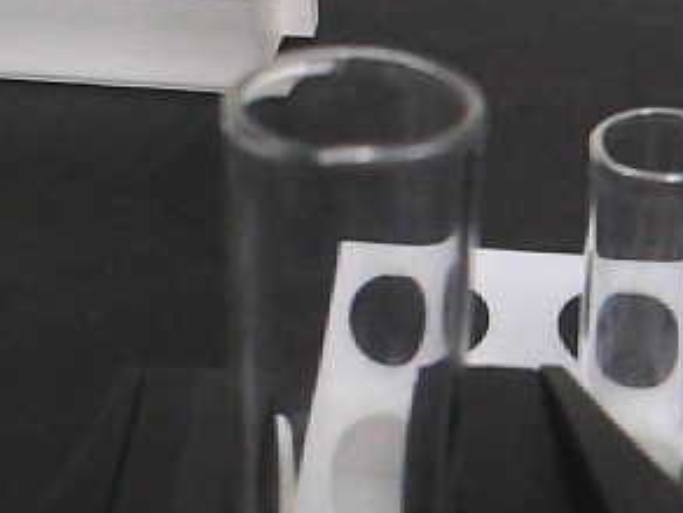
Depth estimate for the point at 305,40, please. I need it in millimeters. 446 millimeters
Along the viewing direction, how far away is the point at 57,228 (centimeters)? 36.5 centimeters
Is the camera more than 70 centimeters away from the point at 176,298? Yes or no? No
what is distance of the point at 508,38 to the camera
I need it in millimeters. 447 millimeters
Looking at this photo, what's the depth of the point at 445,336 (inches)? 3.9 inches
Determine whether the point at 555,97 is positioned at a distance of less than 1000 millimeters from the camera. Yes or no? Yes
